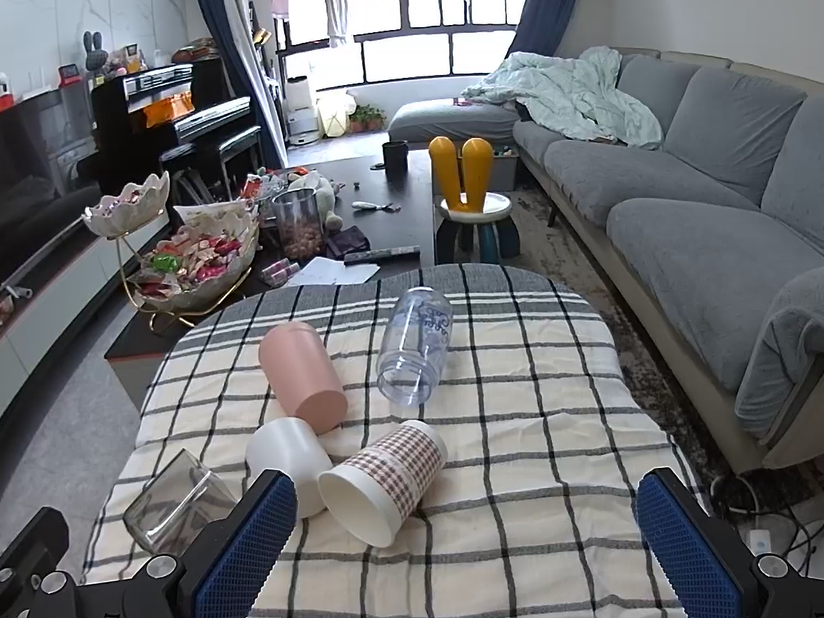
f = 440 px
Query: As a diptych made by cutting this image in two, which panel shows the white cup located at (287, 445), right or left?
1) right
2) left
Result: 2
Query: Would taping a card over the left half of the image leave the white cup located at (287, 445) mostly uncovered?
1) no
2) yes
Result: 1
